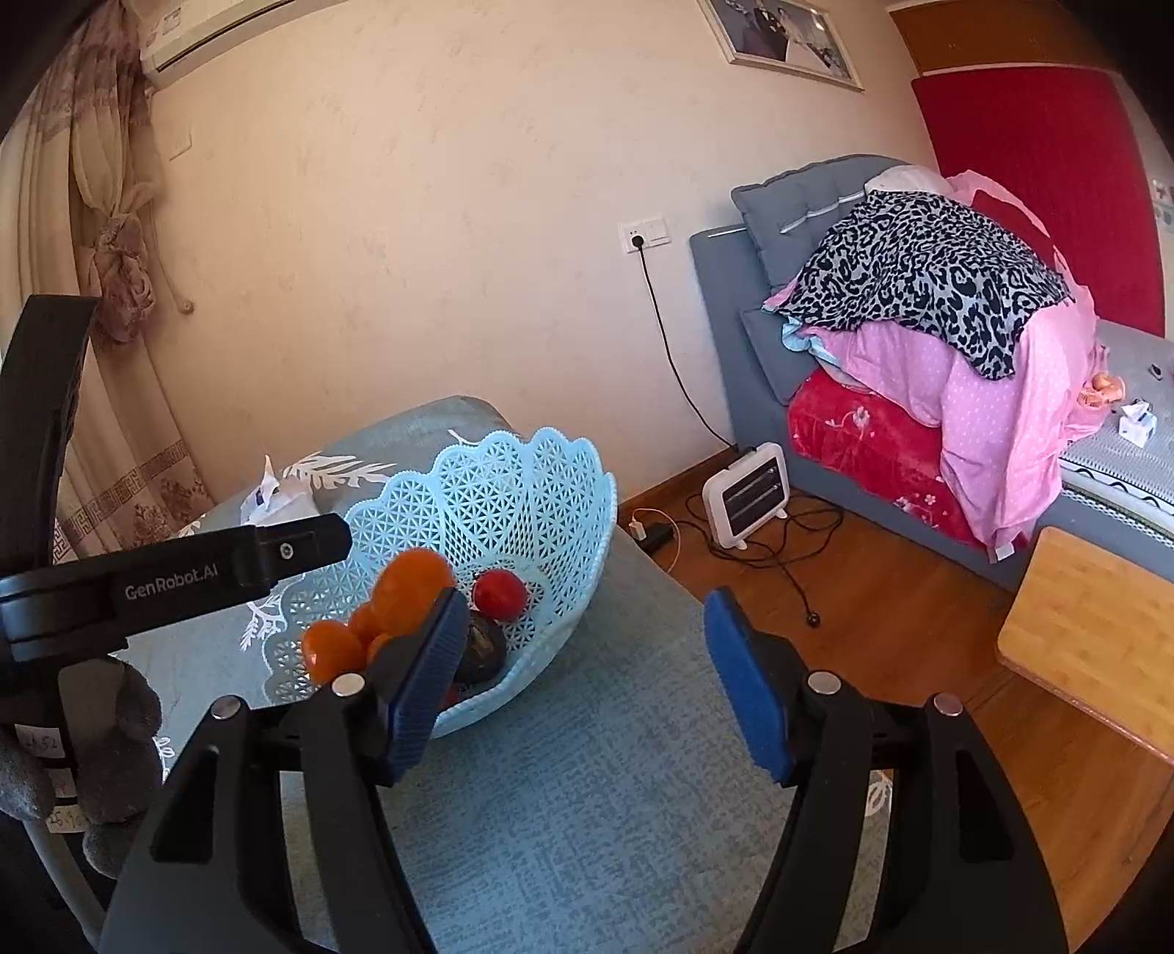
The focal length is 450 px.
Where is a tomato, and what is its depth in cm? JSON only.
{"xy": [499, 594], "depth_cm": 21.6}
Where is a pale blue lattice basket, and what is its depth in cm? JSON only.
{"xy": [532, 508], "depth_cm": 28.0}
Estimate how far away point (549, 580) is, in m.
0.246
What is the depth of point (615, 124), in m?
1.122
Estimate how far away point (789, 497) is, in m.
1.406
